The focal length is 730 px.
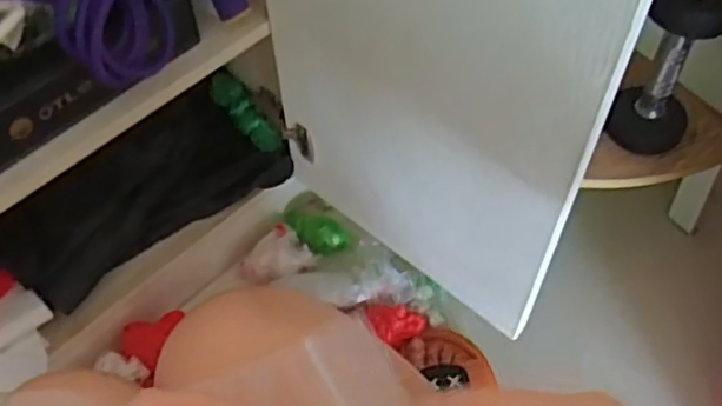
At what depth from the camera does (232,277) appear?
1.001m

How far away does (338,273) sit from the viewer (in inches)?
37.91

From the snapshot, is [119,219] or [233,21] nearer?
[233,21]

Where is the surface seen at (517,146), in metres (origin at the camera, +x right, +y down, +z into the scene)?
(0.132, -0.047, 0.615)

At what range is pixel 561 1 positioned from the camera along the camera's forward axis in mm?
481

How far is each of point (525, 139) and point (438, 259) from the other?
284mm

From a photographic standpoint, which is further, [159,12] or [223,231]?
[223,231]

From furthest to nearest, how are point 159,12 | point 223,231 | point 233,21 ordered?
point 223,231 → point 233,21 → point 159,12

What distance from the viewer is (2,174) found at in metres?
0.664

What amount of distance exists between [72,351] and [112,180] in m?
0.208

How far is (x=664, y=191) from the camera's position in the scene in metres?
1.029

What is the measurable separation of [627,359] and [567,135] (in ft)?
1.529

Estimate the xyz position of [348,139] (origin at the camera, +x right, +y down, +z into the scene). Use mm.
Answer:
(-15, -70, 807)

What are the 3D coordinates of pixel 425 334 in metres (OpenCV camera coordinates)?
(0.082, 0.167, 0.918)

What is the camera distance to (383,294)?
928mm

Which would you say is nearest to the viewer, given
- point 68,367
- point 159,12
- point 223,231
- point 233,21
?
point 159,12

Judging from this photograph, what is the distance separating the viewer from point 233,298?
466 millimetres

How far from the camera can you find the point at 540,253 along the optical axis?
0.697 meters

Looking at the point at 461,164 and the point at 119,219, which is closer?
the point at 461,164

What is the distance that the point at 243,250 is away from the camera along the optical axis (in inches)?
39.39

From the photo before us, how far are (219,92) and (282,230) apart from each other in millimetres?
199

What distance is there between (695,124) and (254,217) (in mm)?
572
